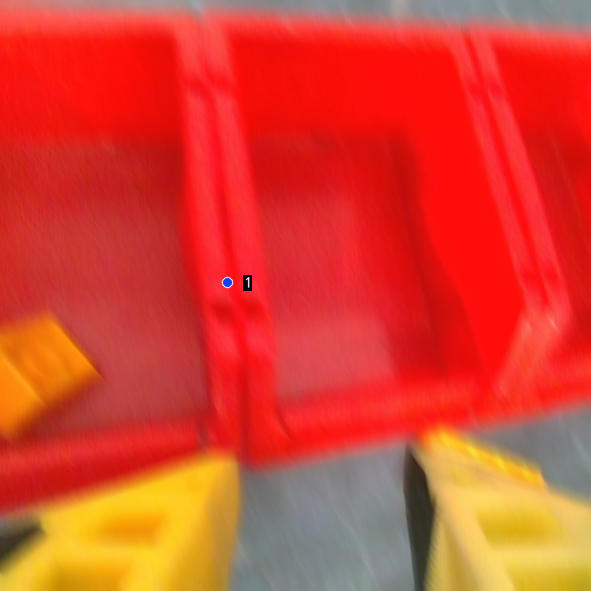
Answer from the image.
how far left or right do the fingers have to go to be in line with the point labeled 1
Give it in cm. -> 3.2 left
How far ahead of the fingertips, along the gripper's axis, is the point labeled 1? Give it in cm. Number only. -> 8.1
